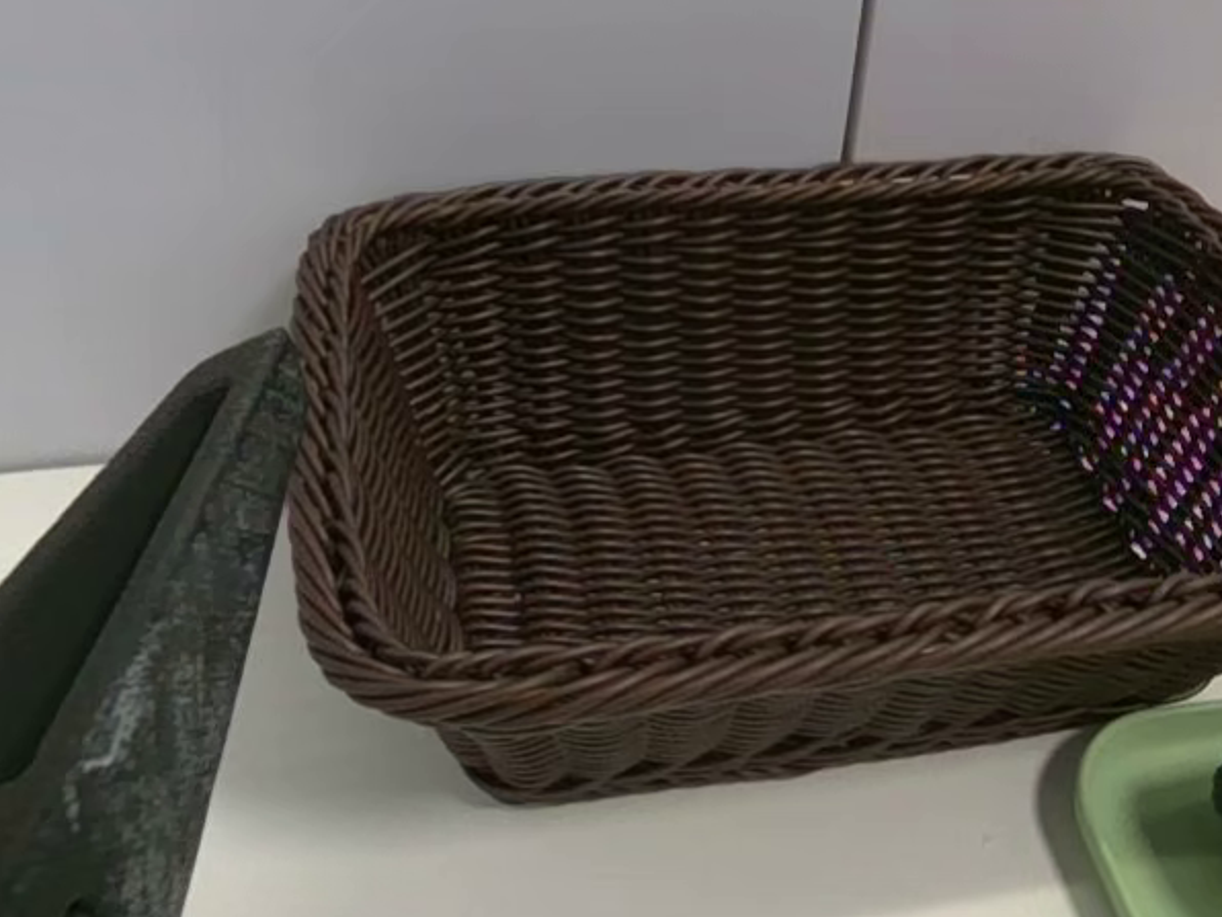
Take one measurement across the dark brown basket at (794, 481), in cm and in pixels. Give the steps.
True span ≈ 18.8 cm
Opposite edges: (792, 172), (834, 761)
Span in pixels = √((834 - 792)² + (761 - 172)²) = 590 px
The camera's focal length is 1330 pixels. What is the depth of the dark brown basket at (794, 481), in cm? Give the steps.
Depth = focal length × true span / span in pixels = 1330 × 18.8 / 590 = 42.4 cm
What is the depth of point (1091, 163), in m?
0.456
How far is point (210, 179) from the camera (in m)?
0.411
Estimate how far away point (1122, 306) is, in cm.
46.3
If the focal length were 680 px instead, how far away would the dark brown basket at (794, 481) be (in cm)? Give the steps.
Depth = focal length × true span / span in pixels = 680 × 18.8 / 590 = 21.7 cm
